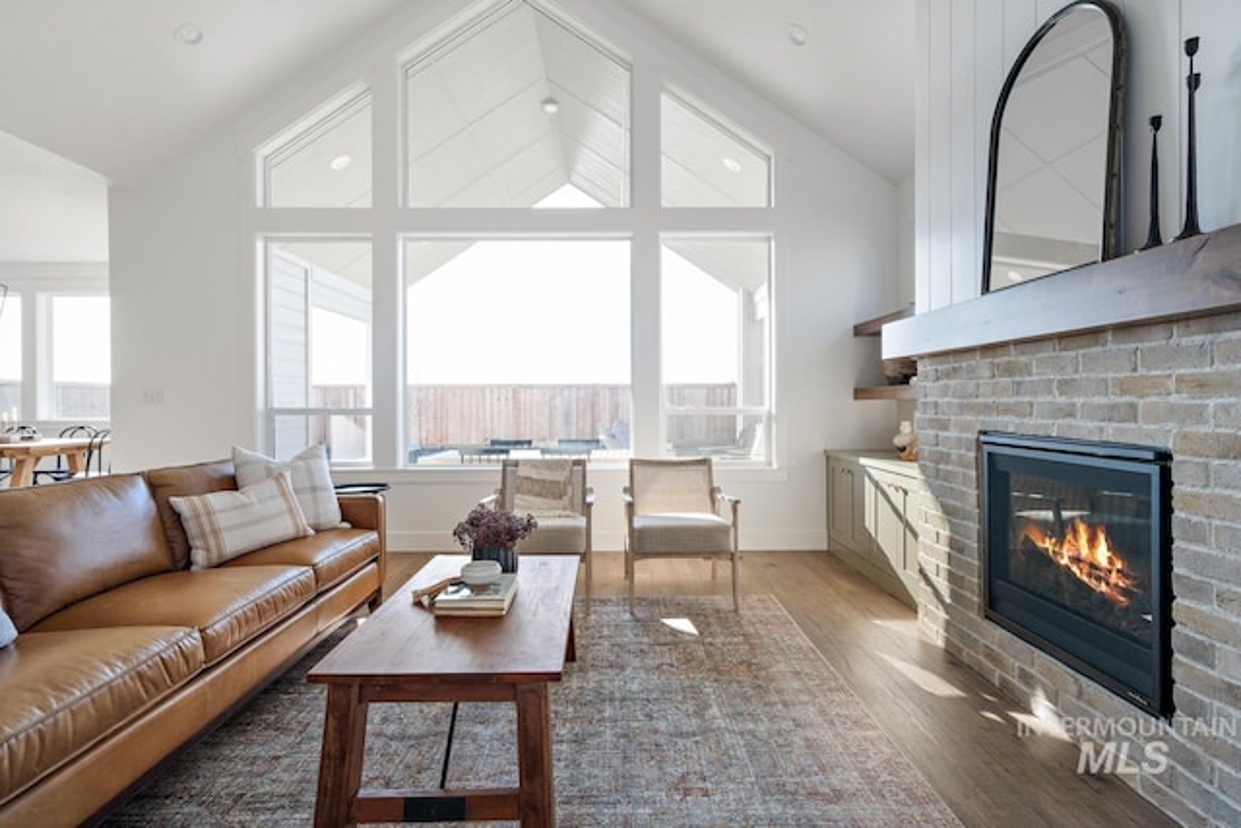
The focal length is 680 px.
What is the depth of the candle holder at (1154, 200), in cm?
187.5
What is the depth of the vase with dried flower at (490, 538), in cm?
249.0
